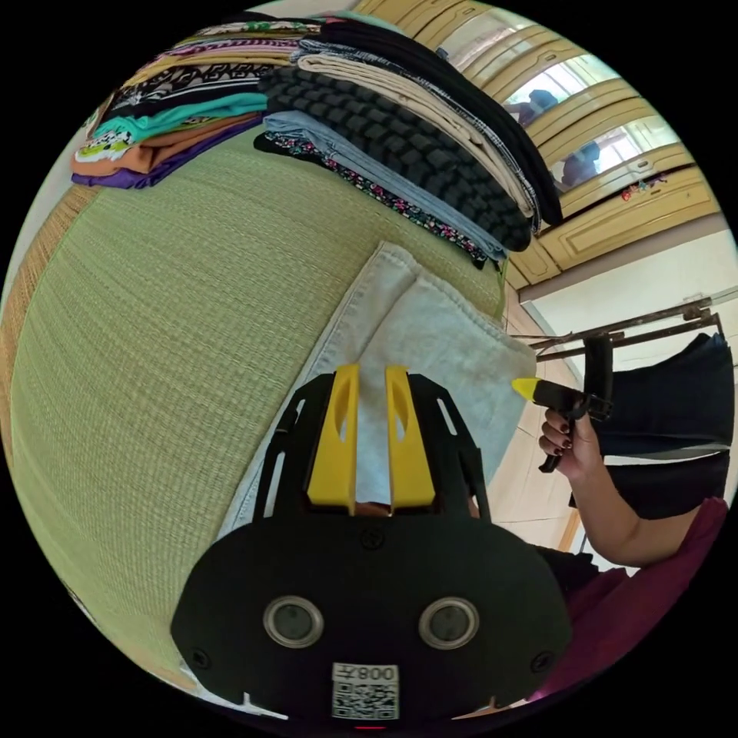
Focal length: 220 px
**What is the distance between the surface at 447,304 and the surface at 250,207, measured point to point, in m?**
0.353

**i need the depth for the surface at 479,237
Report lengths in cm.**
32.6

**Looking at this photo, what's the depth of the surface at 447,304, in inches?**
12.8

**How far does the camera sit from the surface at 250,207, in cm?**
24.2

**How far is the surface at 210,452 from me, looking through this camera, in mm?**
199

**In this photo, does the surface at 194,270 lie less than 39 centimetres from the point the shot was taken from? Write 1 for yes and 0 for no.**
1

